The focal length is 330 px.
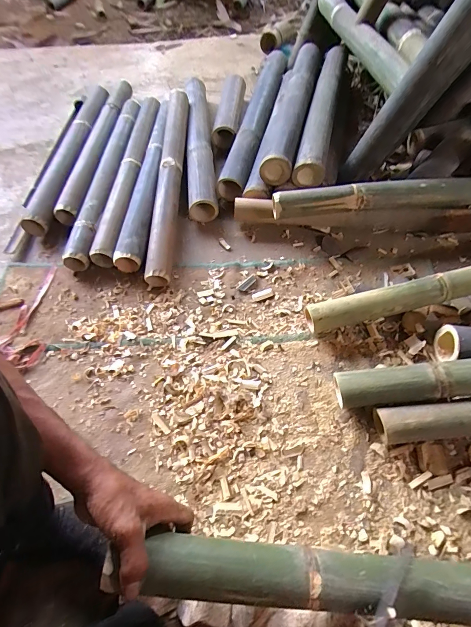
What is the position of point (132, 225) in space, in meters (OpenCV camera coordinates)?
(-0.229, -0.197, 0.736)

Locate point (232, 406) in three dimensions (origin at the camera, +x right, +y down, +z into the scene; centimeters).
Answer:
(-0.6, 16.2, 57.3)

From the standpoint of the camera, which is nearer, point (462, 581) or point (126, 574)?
point (126, 574)

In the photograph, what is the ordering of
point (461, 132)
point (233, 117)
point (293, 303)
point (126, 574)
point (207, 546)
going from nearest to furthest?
point (126, 574), point (207, 546), point (293, 303), point (461, 132), point (233, 117)

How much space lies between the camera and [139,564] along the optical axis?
0.329 meters

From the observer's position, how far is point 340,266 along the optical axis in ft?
2.422

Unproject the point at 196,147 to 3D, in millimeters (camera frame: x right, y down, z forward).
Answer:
(-104, -441, 874)

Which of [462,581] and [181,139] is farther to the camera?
[181,139]

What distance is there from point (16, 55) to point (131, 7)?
26.53 inches

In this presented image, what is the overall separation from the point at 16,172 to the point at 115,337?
0.648m

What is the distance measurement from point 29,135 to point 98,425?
0.943m

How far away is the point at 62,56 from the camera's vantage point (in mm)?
1232

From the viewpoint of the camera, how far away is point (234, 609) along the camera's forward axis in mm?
421

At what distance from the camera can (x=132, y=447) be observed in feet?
1.844

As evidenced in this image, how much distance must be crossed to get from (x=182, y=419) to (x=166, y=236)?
15.78 inches

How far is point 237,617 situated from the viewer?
415mm

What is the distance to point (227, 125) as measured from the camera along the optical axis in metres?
0.891

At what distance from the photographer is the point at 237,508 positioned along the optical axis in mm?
508

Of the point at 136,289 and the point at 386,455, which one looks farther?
the point at 136,289

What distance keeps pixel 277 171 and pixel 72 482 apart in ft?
2.324

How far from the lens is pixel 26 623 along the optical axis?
438mm

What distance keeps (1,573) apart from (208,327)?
47.1cm

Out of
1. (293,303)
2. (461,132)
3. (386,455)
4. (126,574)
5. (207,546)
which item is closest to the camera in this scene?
(126,574)
